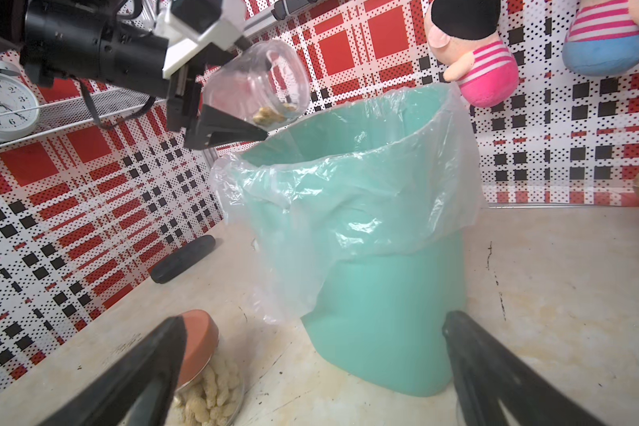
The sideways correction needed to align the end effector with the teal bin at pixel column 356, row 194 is 3 cm to the right.
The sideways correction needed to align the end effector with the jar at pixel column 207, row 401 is 12 cm to the left.
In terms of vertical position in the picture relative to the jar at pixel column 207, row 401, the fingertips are further up.
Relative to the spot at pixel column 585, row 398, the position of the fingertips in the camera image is higher.
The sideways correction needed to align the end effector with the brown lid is 12 cm to the left.
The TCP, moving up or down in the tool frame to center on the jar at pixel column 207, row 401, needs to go 24 cm down.
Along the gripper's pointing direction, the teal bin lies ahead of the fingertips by 10 cm.
